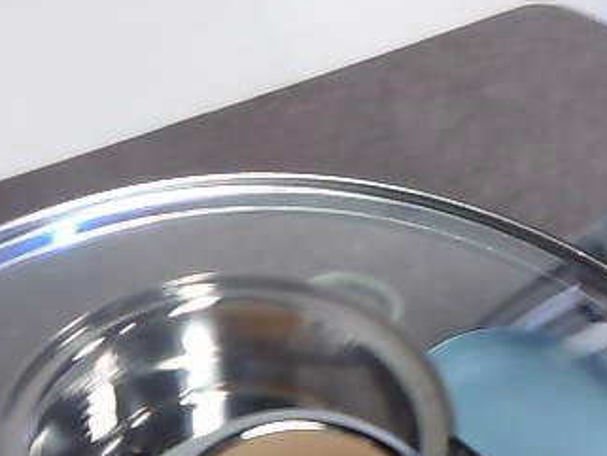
Which has more distance from the camera: the plate at (x=570, y=430) or the steamer at (x=216, y=362)?
plate
The spot at pixel (x=558, y=324) — depth? I need it in centimeters. Roughly is fine. Leave out the unit.
20
Are the camera and the spot at pixel (x=481, y=33) separated by more than 50 cm?
Yep
